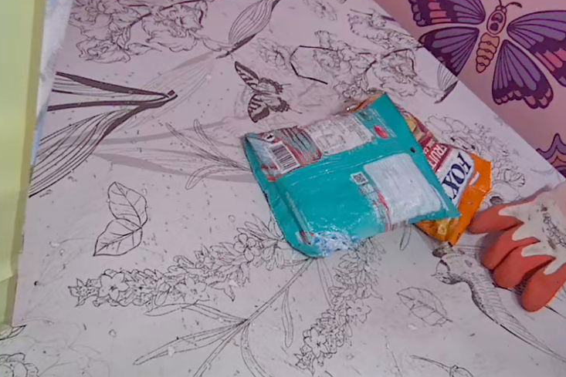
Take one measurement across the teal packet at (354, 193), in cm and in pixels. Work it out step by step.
Actual size: about 11.8 cm
Endpoints: (331, 116), (368, 237)
Size in the image = sqrt((368 - 331)^2 + (237 - 116)^2) = 127 px
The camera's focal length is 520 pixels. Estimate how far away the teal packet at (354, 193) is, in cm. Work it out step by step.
Distance from the camera = focal length * actual size / size in the image = 520 * 11.8 / 127 = 48.3 cm
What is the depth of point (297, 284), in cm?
39.8
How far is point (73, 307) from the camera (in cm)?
32.0
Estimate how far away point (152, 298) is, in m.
0.34
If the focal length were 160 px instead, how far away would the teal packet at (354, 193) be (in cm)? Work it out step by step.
Distance from the camera = focal length * actual size / size in the image = 160 * 11.8 / 127 = 14.9 cm
